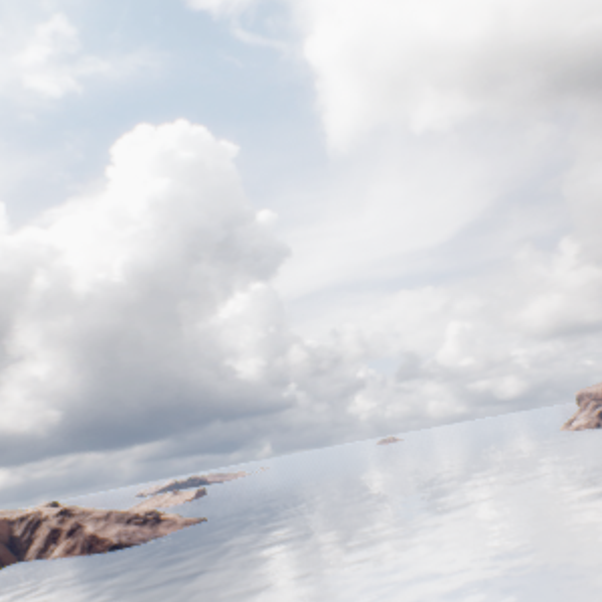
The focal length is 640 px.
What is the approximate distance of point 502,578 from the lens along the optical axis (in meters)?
53.2

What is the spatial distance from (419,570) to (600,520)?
21.8 metres

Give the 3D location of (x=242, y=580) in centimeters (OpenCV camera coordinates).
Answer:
(-636, 3313, 7381)

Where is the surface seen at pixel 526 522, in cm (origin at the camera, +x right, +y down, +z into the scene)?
(2716, 2714, 7387)

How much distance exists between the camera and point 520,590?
49.0 m

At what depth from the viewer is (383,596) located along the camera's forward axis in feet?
181

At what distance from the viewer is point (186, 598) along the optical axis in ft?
231

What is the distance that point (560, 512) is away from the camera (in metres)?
75.6

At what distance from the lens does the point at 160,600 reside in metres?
72.0

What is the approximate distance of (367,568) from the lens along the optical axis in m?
67.0

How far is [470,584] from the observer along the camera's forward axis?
53.4 m

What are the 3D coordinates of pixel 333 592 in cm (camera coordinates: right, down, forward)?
(336, 2845, 6019)

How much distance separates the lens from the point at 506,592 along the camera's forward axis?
161 ft
